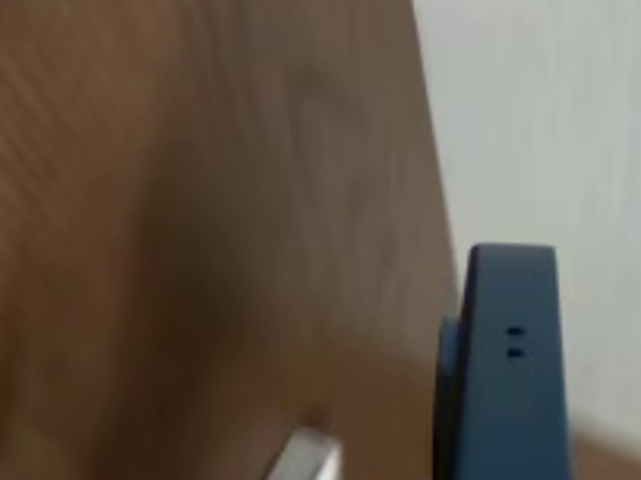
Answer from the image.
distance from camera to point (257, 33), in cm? 45.5 centimetres from the camera.
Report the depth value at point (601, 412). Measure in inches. I'd estimate 39.9 inches.
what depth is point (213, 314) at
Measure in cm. 52.3 centimetres.
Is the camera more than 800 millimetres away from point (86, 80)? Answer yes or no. no
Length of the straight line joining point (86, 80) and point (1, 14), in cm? ~5.1 centimetres
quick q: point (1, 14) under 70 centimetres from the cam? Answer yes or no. yes
